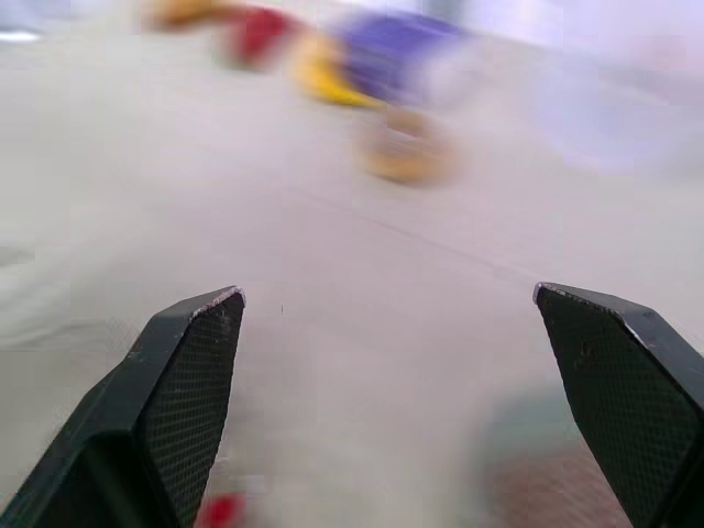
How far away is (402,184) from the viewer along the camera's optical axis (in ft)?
1.279

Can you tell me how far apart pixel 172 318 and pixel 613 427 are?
77 millimetres

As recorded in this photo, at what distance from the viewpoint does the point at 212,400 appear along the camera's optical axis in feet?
0.260

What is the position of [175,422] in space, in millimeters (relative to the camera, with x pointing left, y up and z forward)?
(26, -23, 64)

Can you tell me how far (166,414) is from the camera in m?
0.062

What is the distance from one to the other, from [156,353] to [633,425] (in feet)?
0.244

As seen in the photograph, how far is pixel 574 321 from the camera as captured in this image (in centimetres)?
8.6

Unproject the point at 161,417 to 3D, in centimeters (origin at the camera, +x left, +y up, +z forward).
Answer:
(2.7, -2.1, 6.0)

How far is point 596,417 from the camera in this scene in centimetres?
7.8

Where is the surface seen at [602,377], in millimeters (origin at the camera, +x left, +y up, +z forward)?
(-44, -20, 76)

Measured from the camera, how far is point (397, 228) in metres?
0.357

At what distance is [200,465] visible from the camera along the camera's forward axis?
7.2 centimetres

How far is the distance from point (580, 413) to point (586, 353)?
0.040 feet

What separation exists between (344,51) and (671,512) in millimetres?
500

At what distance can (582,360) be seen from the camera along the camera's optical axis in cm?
8.3

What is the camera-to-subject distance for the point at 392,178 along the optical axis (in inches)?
15.53
